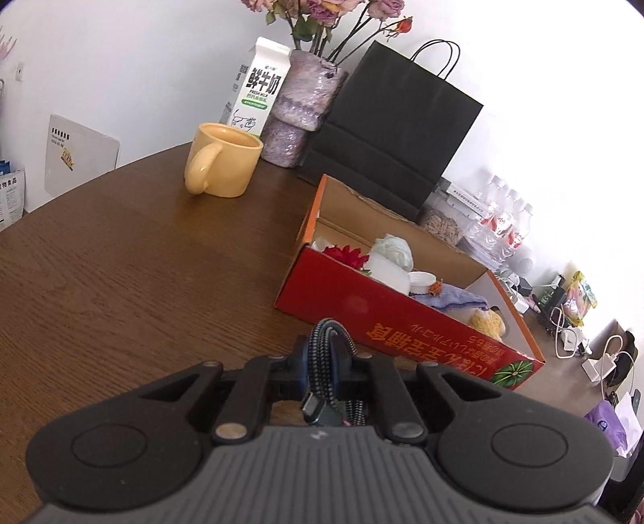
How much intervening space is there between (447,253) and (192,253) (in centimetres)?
37.8

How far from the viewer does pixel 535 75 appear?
473mm

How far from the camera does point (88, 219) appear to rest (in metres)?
0.226

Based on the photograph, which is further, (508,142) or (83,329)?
(508,142)

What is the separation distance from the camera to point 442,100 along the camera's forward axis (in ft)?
1.567

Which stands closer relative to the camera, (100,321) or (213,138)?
(100,321)

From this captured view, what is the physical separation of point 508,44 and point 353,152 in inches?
19.51

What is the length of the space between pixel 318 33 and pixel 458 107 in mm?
297

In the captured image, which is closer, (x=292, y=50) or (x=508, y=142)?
(x=292, y=50)

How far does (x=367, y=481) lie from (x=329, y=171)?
22.84 inches

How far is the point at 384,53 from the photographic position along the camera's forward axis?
454mm

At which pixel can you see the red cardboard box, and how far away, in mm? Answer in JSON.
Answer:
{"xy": [407, 323], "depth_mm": 251}

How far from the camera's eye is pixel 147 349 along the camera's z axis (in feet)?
0.561

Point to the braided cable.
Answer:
(327, 355)

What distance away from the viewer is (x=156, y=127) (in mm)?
658

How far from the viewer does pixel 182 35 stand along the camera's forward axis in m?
0.526

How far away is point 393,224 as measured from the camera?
440mm

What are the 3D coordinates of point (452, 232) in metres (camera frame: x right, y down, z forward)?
(0.281, -0.079, 0.593)

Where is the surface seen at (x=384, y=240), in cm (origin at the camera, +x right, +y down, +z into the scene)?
(8.3, -3.8, 38.4)
